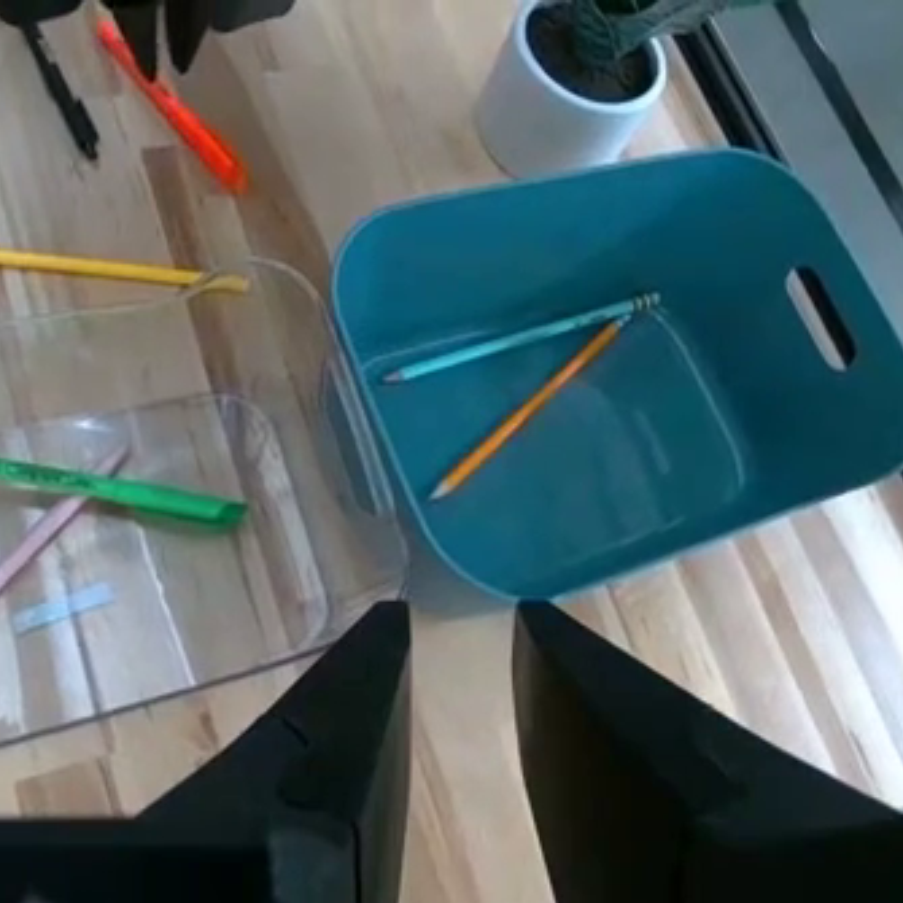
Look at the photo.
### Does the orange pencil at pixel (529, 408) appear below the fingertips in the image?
No.

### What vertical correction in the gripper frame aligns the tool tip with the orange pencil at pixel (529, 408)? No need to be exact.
8 cm down.

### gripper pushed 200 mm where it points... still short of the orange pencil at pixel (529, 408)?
Yes.

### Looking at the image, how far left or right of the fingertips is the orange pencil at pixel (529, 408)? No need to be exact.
7 cm to the right.

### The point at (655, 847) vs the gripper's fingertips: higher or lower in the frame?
Lower.

